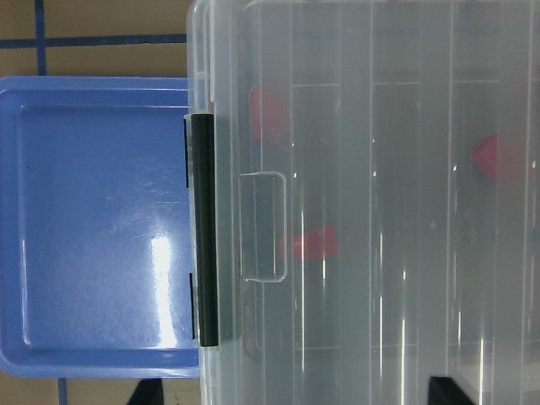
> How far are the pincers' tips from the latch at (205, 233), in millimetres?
184 mm
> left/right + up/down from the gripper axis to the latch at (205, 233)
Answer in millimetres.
left: 58 mm; up: 34 mm
